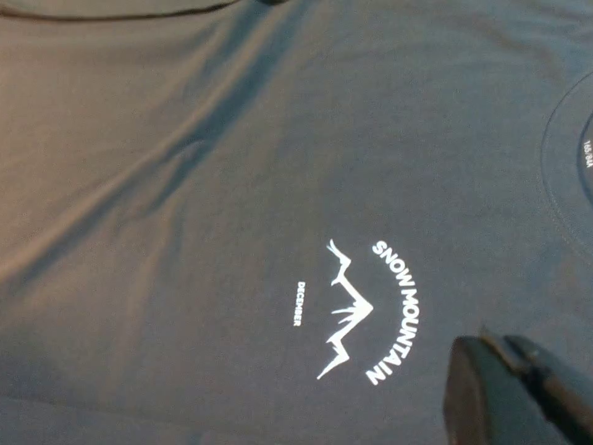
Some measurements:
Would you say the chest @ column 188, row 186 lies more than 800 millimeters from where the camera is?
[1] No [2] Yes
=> 1
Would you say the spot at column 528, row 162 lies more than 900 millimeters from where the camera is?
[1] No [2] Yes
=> 1
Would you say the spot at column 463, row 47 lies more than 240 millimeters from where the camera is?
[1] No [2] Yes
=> 2
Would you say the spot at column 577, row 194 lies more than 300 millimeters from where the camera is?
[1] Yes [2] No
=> 1
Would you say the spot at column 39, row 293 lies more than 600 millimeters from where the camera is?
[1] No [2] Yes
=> 1
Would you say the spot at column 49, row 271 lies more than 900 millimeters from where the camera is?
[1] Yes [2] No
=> 2
